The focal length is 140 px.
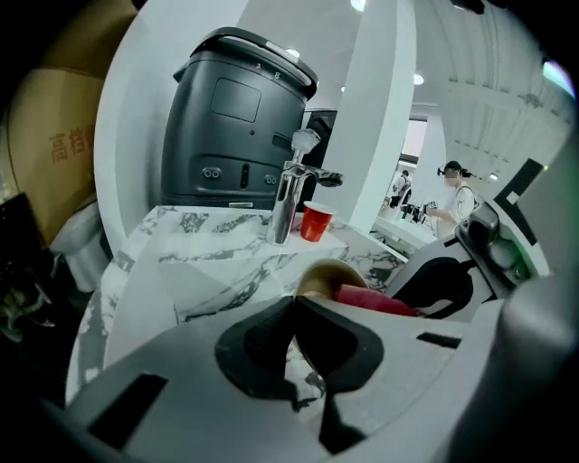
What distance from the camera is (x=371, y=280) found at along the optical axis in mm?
293

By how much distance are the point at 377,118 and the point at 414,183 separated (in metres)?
4.868

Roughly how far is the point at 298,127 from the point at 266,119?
17.4 centimetres

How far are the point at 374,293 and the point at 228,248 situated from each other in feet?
0.690

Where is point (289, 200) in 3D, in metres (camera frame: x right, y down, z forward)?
(-0.001, -0.050, 0.229)

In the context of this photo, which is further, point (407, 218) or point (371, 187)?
point (407, 218)

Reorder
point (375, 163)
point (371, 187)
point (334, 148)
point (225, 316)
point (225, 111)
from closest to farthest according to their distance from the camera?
1. point (225, 316)
2. point (225, 111)
3. point (375, 163)
4. point (371, 187)
5. point (334, 148)

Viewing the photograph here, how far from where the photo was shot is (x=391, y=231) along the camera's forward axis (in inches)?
27.05

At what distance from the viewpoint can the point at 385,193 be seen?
51.6cm

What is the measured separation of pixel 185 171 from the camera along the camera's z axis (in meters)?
0.354

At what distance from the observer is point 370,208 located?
508mm

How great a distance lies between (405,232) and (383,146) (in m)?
0.495

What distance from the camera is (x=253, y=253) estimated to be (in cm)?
21.9

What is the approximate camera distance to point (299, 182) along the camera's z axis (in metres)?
0.221

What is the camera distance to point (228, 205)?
0.476 m

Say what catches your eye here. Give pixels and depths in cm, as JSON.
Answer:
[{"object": "white marble-patterned counter", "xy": [209, 254], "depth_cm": 18.6}, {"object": "golden-brown bowl", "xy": [325, 274], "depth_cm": 15.5}]

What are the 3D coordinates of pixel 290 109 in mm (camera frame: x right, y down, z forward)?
(5, -485, 449)

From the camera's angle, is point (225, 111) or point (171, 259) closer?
point (171, 259)
